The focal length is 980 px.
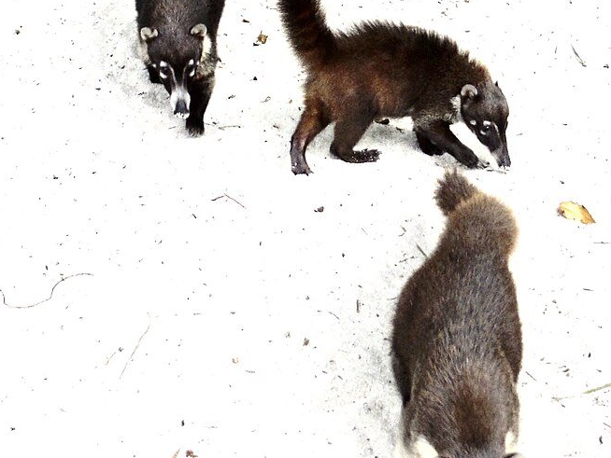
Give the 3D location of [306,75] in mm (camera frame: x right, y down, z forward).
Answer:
(8, -831, 5233)

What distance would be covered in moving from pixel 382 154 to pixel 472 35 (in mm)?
1056

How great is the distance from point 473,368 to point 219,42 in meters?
2.96

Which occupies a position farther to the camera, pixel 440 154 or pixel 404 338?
pixel 440 154

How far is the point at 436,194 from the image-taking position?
4.40 meters

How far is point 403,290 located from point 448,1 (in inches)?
98.7

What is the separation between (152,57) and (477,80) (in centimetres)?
167

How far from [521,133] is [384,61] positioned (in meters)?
0.89

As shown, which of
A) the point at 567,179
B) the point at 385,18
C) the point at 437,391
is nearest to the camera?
the point at 437,391

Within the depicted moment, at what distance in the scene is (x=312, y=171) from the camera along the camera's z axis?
16.0 ft

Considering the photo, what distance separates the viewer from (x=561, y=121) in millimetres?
5172

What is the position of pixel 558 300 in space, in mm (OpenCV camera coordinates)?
(1107, 316, 4234)

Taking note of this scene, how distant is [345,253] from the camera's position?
4.42 meters

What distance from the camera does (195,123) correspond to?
5.04 m

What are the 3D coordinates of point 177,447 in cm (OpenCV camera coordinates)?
(-47, 80, 370)

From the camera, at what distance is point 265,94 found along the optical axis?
5403 millimetres

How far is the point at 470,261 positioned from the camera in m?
3.79

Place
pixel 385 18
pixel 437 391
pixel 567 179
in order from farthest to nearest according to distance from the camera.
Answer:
pixel 385 18, pixel 567 179, pixel 437 391

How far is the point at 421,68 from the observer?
491 cm

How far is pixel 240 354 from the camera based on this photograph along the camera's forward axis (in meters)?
4.01

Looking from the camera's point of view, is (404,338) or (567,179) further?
(567,179)

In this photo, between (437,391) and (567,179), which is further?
(567,179)

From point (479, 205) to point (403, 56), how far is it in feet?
3.73
